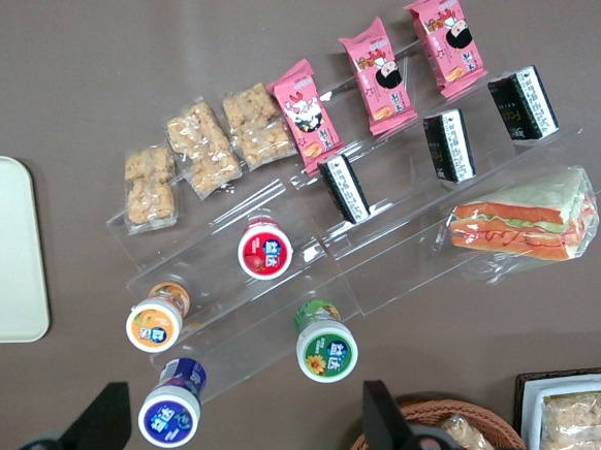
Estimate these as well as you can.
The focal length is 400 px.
The green gum at x=327, y=350 is located 21.2 cm from the end effector's fingertips.
